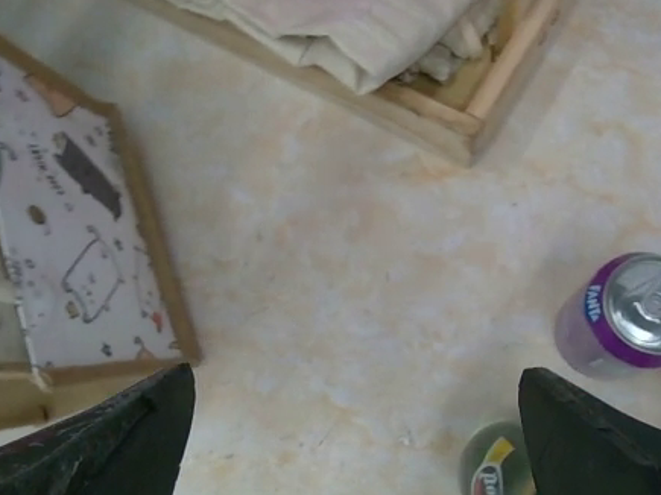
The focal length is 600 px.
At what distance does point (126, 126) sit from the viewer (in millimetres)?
522

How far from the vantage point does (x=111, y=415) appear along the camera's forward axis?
0.10 m

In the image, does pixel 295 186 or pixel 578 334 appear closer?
pixel 578 334

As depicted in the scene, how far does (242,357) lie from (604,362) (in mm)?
253

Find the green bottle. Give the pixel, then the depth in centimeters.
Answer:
[497,483], 27.5 centimeters

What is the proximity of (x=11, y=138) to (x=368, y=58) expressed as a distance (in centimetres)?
21.7

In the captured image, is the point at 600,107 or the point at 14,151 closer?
the point at 14,151

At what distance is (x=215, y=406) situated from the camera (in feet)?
1.44

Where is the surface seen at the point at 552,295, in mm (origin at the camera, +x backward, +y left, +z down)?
(-422, -162, 35)

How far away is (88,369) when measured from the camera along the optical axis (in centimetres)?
33.9

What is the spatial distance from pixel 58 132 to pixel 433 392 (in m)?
0.31

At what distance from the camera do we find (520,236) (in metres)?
0.44

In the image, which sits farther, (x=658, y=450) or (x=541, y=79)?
(x=541, y=79)

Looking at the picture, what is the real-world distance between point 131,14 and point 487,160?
1.123 feet

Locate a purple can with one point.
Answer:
(631,315)

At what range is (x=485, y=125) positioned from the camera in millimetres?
419

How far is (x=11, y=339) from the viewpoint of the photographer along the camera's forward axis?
0.45 m

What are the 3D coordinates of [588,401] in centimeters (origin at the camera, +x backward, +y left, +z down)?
(-10.8, -4.9, 2.9)

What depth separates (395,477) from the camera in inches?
15.92
